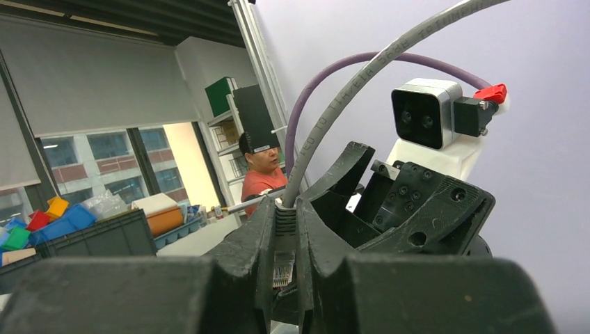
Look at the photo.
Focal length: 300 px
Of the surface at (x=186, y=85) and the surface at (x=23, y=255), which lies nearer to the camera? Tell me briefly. the surface at (x=23, y=255)
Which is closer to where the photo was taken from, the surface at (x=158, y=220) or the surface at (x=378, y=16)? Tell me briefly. That would be the surface at (x=378, y=16).
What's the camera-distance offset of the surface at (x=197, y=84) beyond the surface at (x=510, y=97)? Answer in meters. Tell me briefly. It's 2.60 m deeper.
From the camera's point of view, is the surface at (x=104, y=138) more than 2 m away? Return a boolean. True
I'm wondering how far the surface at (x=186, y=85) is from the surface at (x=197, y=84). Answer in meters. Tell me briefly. Roughly 0.15 m in a straight line.
